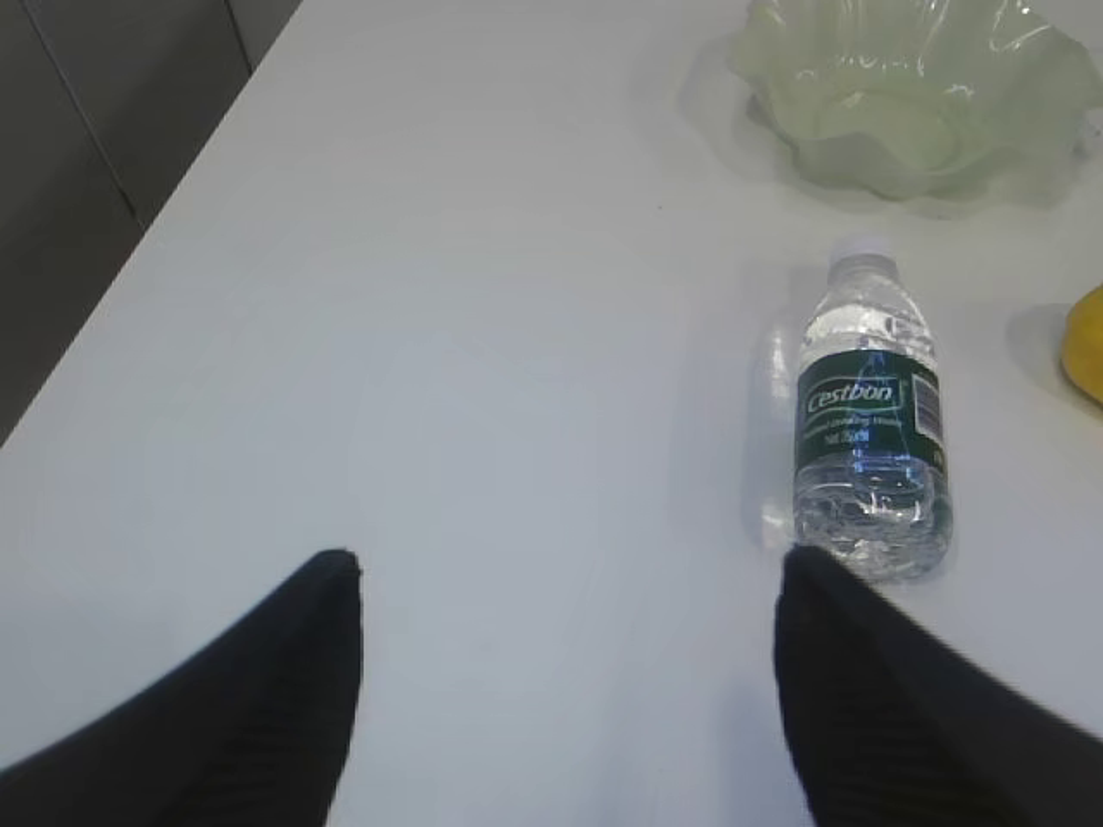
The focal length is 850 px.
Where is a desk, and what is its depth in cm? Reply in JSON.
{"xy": [467, 345], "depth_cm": 44.4}
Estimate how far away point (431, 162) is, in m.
0.537
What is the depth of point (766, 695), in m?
0.333
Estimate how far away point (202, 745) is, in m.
0.073
